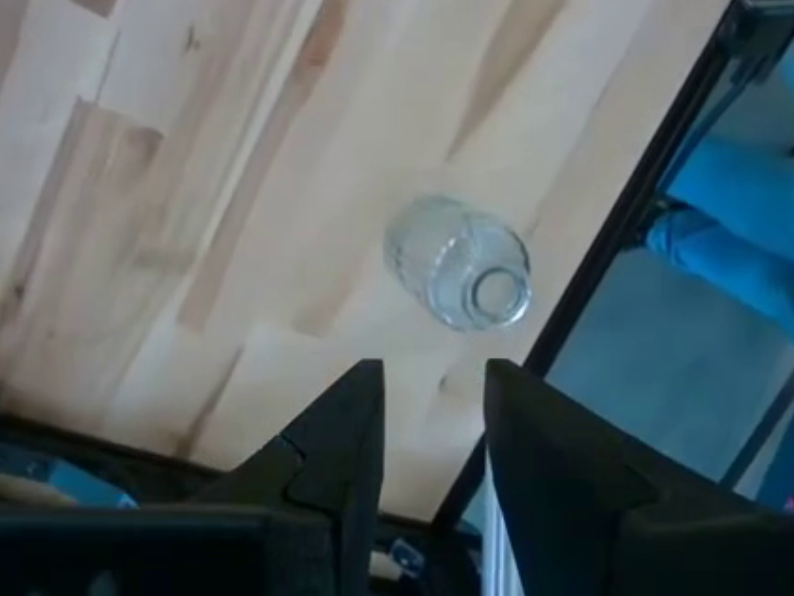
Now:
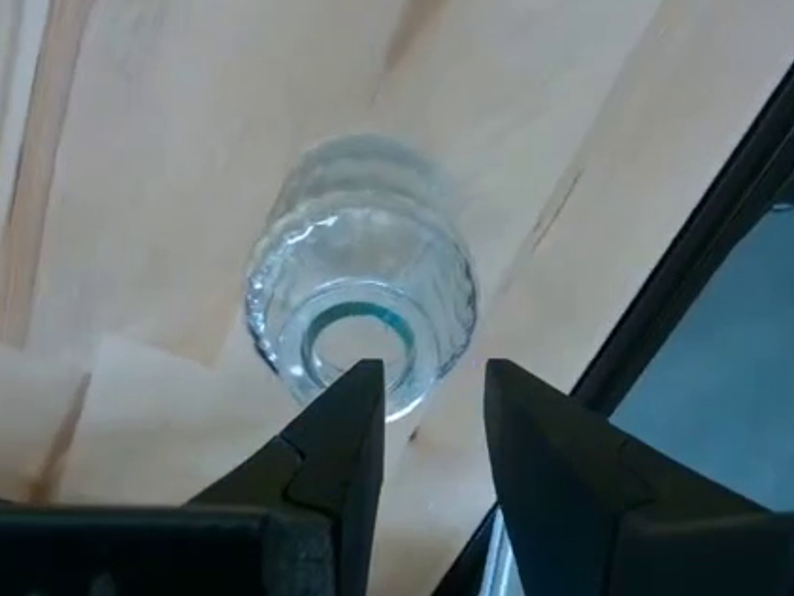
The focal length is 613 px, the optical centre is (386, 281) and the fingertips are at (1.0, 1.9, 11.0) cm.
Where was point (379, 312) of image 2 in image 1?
[509, 276]
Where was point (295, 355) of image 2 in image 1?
[458, 303]
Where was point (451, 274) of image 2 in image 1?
[521, 255]
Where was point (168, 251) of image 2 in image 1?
[311, 263]
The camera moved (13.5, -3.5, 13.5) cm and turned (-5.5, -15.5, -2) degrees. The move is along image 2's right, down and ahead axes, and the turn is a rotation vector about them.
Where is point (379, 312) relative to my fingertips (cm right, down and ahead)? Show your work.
Same point in image 1: (509, 276)
Lens distortion: small
Without the rotation = (509, 276) rotated by (5.5, 15.5, 2) degrees = (699, 221)
Disparity in x = 699 - 379 = 320 px
Pixels from centre = 699 - 386 = 313 px
Depth = (focal length * move right - pixels from centre * move ahead) / disparity = (613 * 13.5 - 313 * 13.5) / 320 = (8275.5 - 4225.5) / 320 = 4050 / 320 = 12.7 cm
Right of the camera = (x - centre x) * depth / focal length = (379 - 386) * 12.7 / 613 = -0.1 cm
Down from the camera = (y - centre y) * depth / focal length = (312 - 281) * 12.7 / 613 = 0.6 cm
Offset = (right, down, depth) - fingertips = (-0.1, 0.6, 12.7) - (1.0, 1.9, 11.0) = (-1.1, -1.3, 1.7) cm
Between the fingers? no
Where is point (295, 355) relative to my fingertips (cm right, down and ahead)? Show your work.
Same point in image 1: (458, 303)
Lens distortion: small
Without the rotation = (458, 303) rotated by (5.5, 15.5, 2) degrees = (637, 249)
Disparity in x = 637 - 295 = 342 px
Pixels from centre = 637 - 386 = 251 px
Depth = (focal length * move right - pixels from centre * move ahead) / disparity = (613 * 13.5 - 251 * 13.5) / 342 = (8275.5 - 3388.5) / 342 = 4887 / 342 = 14.3 cm
Right of the camera = (x - centre x) * depth / focal length = (295 - 386) * 14.3 / 613 = -2.1 cm
Down from the camera = (y - centre y) * depth / focal length = (355 - 281) * 14.3 / 613 = 1.7 cm
Offset = (right, down, depth) - fingertips = (-2.1, 1.7, 14.3) - (1.0, 1.9, 11.0) = (-3.1, -0.2, 3.3) cm
Between the fingers? no
